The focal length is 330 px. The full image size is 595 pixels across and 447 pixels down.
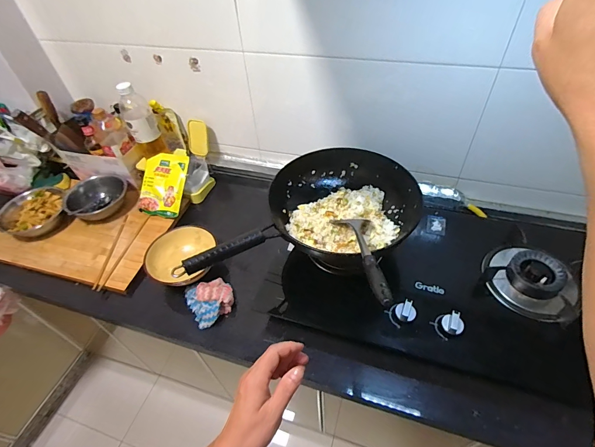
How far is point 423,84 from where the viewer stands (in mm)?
817

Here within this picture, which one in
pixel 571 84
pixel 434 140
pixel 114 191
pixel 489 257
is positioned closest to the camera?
pixel 571 84

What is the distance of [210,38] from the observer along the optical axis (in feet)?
4.86

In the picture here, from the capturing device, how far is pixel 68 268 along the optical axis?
85.7 centimetres

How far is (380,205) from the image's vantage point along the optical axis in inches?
30.37

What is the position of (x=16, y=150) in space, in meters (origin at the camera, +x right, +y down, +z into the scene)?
(-0.843, -0.220, 0.998)

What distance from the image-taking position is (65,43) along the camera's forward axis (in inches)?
39.27

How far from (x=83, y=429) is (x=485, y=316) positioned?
1479 mm

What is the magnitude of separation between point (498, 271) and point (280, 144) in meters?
0.67

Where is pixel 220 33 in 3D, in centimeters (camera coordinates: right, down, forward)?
(-34.8, -85.4, 149.4)

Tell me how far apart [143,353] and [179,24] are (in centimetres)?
137.7

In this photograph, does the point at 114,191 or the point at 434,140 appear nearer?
the point at 434,140

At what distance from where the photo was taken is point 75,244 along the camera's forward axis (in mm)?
922

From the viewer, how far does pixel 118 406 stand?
132.1cm

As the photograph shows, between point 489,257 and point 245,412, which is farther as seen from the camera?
point 489,257

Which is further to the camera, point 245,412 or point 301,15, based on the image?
point 301,15

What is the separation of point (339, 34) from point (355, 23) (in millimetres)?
43

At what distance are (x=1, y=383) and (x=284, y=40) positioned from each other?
142.8 cm

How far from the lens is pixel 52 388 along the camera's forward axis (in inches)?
49.12

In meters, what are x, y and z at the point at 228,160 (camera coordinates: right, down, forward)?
(-0.222, -0.204, 1.068)

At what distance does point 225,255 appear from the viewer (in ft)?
1.99

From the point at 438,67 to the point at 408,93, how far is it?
0.303ft

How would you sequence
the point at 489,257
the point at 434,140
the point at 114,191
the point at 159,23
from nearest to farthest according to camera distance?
the point at 489,257, the point at 434,140, the point at 114,191, the point at 159,23
